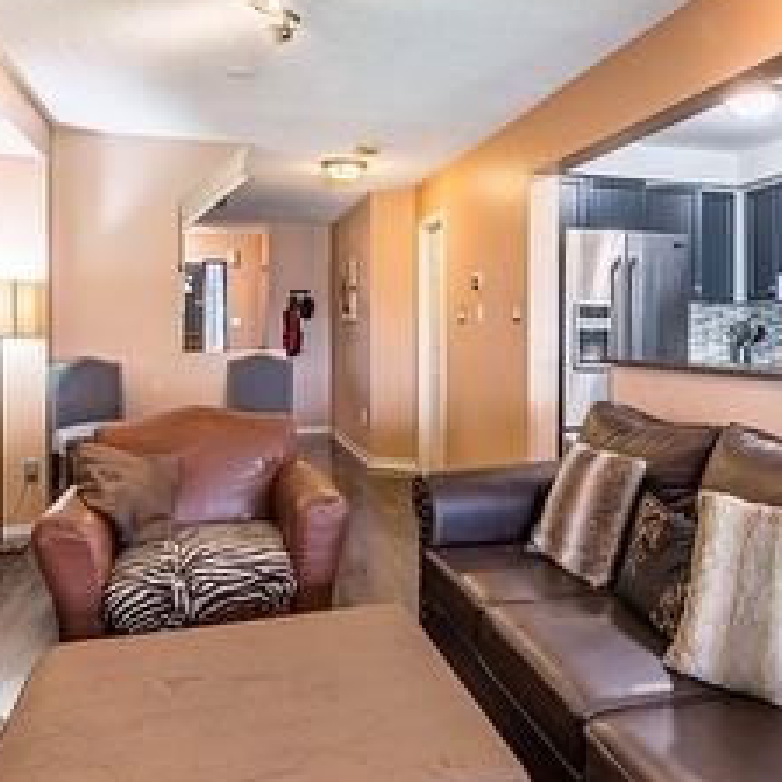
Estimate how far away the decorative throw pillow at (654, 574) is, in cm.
208.2
